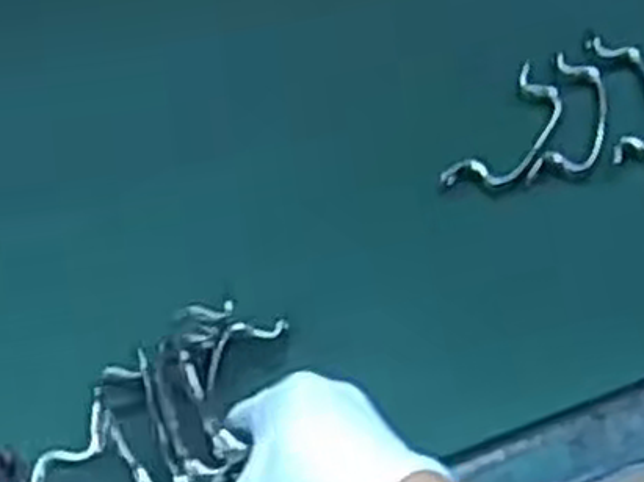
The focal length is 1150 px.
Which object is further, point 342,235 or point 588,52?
point 342,235

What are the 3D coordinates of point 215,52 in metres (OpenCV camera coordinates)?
(-0.092, -0.162, 0.976)

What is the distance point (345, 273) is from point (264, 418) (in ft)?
1.467

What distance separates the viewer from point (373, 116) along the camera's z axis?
36.82 inches

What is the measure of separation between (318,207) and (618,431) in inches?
16.32

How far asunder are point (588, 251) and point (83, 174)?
1.435 feet

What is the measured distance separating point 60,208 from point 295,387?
1.773ft

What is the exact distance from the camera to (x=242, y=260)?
98.6 centimetres

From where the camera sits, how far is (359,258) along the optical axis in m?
0.951

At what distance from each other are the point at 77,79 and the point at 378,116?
269 mm

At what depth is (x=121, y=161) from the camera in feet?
3.260

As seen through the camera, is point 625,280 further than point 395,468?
Yes

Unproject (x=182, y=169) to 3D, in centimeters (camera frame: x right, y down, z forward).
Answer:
(-12.1, -6.2, 98.8)

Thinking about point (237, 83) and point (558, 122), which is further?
point (237, 83)

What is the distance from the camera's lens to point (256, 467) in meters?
0.503

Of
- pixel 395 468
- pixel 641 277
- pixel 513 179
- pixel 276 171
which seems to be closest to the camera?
pixel 395 468

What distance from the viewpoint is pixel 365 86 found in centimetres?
93.4

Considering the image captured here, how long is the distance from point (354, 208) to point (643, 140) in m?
0.284

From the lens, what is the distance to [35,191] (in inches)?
39.13

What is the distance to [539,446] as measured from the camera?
0.587m

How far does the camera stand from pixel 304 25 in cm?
94.5

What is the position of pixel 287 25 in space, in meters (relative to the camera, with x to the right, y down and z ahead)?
(-0.029, -0.181, 0.952)

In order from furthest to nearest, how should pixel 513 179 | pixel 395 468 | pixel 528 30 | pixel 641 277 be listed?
pixel 528 30 → pixel 641 277 → pixel 513 179 → pixel 395 468
